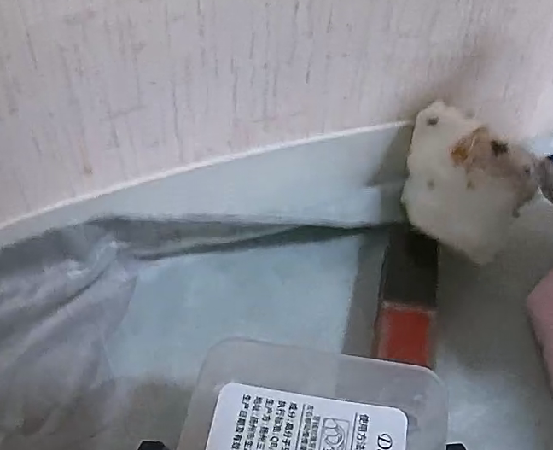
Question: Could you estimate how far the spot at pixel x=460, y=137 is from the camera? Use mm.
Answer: Its depth is about 224 mm.

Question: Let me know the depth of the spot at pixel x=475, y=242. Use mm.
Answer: 218 mm, roughly.

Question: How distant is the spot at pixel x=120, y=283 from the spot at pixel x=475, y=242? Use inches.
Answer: Just about 6.3 in.

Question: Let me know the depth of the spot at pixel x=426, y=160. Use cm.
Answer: The camera is 22.8 cm from the spot at pixel x=426, y=160.

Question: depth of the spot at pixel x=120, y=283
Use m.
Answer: 0.235 m from the camera.

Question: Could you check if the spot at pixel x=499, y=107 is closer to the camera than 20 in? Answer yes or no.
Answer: Yes.

